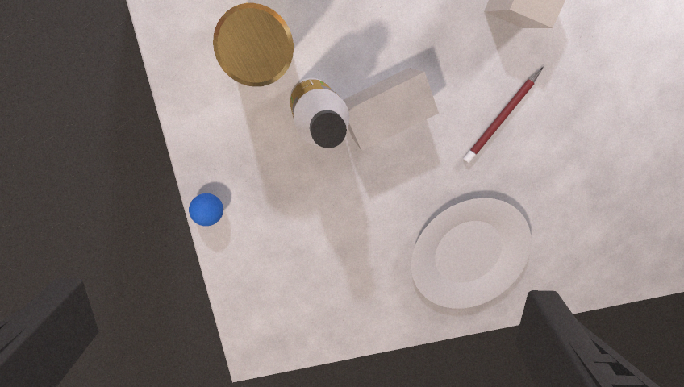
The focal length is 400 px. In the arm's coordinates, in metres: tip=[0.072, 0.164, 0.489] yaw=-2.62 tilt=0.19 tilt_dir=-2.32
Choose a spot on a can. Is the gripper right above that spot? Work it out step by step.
Can: at (253, 44)
Spot straight below the gripper: (278, 90)
Gap right in the picture ≈ -0.020 m
Gap up in the picture ≈ 0.053 m
Picture right, in the arm's axes = (cos(yaw), sin(yaw)) = (cos(-2.62), sin(-2.62)) = (-0.867, -0.498)
Picture up, in the arm's axes = (-sin(yaw), cos(yaw)) = (0.498, -0.867)
Move = gap right × picture right + gap up × picture up = -0.020 × (-0.867, -0.498) + 0.053 × (0.498, -0.867) = (0.044, -0.036) m
Goal = tip + move = (0.072, 0.164) + (0.044, -0.036) = (0.116, 0.128) m
Length of the move = √(0.044² + (-0.036)²) = 0.057 m
Lined up (within 0.02 m)? 0.057 ≥ 0.02, so no
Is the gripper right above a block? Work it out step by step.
Block: at (389, 107)
Spot straight below the gripper: (278, 90)
Gap right in the picture ≈ 0.119 m
Gap up in the picture ≈ -0.012 m
Picture right, in the arm's axes = (cos(yaw), sin(yaw)) = (cos(-2.62), sin(-2.62)) = (-0.867, -0.498)
Picture up, in the arm's axes = (-sin(yaw), cos(yaw)) = (0.498, -0.867)
Move = gap right × picture right + gap up × picture up = 0.119 × (-0.867, -0.498) + (-0.012) × (0.498, -0.867) = (-0.109, -0.049) m
Goal = tip + move = (0.072, 0.164) + (-0.109, -0.049) = (-0.037, 0.115) m
Length of the move = √((-0.109)² + (-0.049)²) = 0.120 m
Lined up (within 0.02 m)? 0.120 ≥ 0.02, so no
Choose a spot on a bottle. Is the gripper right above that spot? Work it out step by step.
Bottle: at (319, 113)
Spot straight below the gripper: (278, 90)
Gap right in the picture ≈ 0.031 m
Gap up in the picture ≈ 0.001 m
Picture right, in the arm's axes = (cos(yaw), sin(yaw)) = (cos(-2.62), sin(-2.62)) = (-0.867, -0.498)
Picture up, in the arm's axes = (-sin(yaw), cos(yaw)) = (0.498, -0.867)
Move = gap right × picture right + gap up × picture up = 0.031 × (-0.867, -0.498) + 0.001 × (0.498, -0.867) = (-0.026, -0.016) m
Goal = tip + move = (0.072, 0.164) + (-0.026, -0.016) = (0.046, 0.148) m
Length of the move = √((-0.026)² + (-0.016)²) = 0.031 m
Lined up (within 0.02 m)? 0.031 ≥ 0.02, so no
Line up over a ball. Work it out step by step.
Ball: at (206, 210)
Spot straight below the gripper: (278, 90)
Gap right in the picture ≈ -0.089 m
Gap up in the picture ≈ -0.130 m
Picture right, in the arm's axes = (cos(yaw), sin(yaw)) = (cos(-2.62), sin(-2.62)) = (-0.867, -0.498)
Picture up, in the arm's axes = (-sin(yaw), cos(yaw)) = (0.498, -0.867)
Move = gap right × picture right + gap up × picture up = -0.089 × (-0.867, -0.498) + (-0.130) × (0.498, -0.867) = (0.012, 0.157) m
Goal = tip + move = (0.072, 0.164) + (0.012, 0.157) = (0.084, 0.321) m
Length of the move = √(0.012² + 0.157²) = 0.157 m
Already lined up (within 0.02 m)? 0.157 ≥ 0.02, so no
